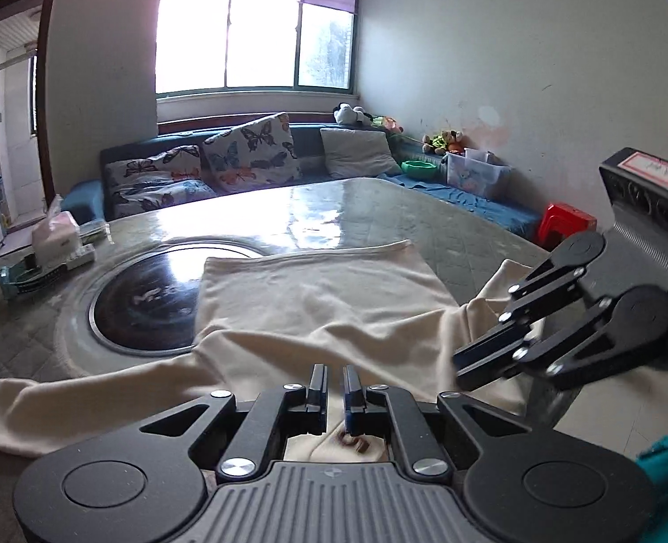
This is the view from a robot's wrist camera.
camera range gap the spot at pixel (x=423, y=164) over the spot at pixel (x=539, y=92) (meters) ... 0.74
